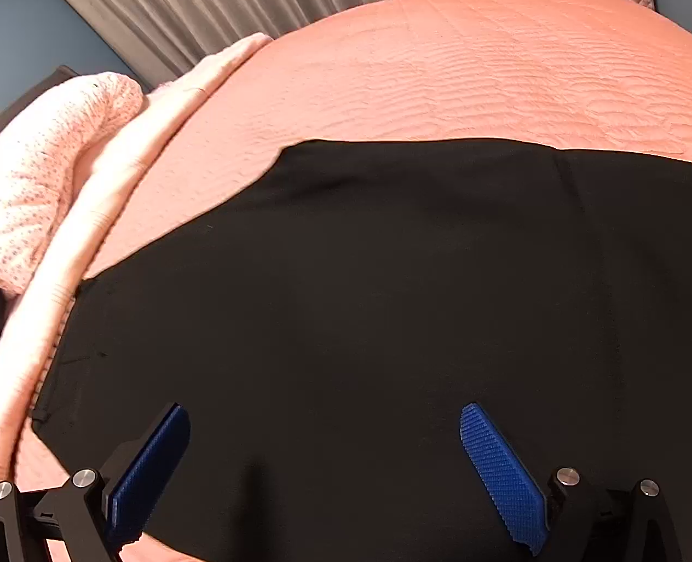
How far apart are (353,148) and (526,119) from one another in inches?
5.28

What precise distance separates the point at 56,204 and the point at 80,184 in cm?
13.5

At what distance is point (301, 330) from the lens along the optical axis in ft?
0.532

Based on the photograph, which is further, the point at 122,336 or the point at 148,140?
the point at 148,140

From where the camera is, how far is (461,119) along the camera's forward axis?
9.14 inches

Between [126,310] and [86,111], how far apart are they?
81.5 cm

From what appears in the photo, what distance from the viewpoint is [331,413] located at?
0.131m

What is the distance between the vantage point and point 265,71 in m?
0.599

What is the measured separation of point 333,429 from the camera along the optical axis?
0.415ft

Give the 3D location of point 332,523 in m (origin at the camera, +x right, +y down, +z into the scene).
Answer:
(-0.004, 0.091, 0.104)

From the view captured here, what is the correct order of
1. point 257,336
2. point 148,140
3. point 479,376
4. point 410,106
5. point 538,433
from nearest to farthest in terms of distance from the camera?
point 538,433 < point 479,376 < point 257,336 < point 410,106 < point 148,140

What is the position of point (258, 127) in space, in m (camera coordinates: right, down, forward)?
(-0.109, -0.199, 0.393)

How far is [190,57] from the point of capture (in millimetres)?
1423

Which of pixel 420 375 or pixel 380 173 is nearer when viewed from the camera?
pixel 420 375

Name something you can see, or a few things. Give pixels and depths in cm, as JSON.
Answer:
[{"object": "black pants", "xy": [378, 327], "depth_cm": 14.7}, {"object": "folded pale blanket", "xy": [50, 179], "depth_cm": 54.3}, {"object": "pink bedspread", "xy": [488, 64], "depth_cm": 27.8}]

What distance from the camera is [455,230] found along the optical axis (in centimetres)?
16.0

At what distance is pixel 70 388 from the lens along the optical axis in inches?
8.63

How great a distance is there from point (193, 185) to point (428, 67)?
31.1 cm
